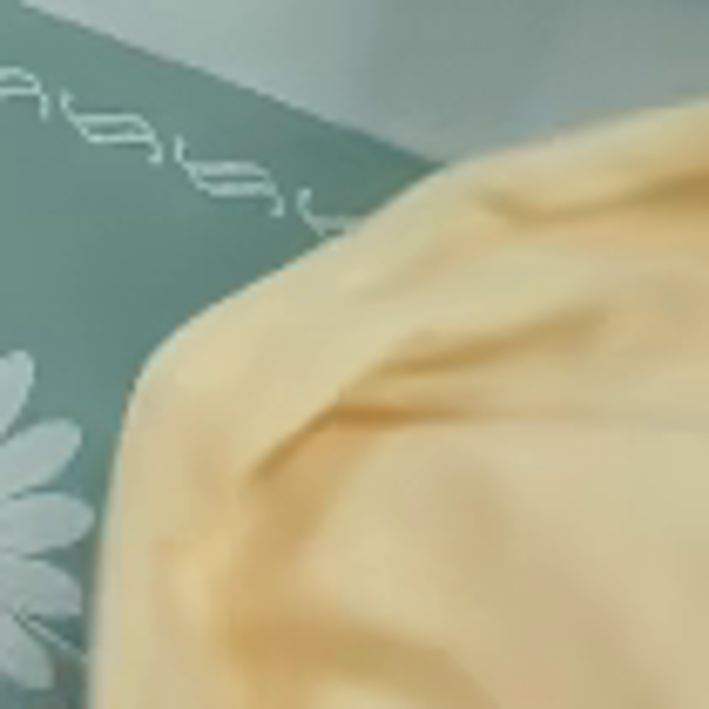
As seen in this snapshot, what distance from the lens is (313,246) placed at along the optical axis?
0.347 m

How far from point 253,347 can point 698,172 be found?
0.301ft

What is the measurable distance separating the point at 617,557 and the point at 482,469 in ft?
0.103

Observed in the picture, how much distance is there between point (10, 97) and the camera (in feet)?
1.267

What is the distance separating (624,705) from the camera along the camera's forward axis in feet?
1.002

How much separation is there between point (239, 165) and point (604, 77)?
0.083m

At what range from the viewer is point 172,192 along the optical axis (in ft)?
1.198

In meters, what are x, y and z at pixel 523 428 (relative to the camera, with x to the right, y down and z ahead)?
(0.034, 0.015, 0.319)

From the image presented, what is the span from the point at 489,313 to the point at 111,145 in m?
0.110

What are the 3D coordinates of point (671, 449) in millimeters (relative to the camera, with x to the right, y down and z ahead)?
(61, 19, 314)

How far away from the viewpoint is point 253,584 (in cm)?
32.7

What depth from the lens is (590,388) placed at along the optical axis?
0.320 meters

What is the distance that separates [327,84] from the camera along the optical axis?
1.145 feet

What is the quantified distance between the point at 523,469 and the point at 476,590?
1.03 inches

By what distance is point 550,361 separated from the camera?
1.056 ft

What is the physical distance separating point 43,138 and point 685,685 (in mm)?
198

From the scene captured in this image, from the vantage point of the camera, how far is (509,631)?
31.3cm

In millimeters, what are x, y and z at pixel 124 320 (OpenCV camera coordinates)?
(-54, -8, 368)
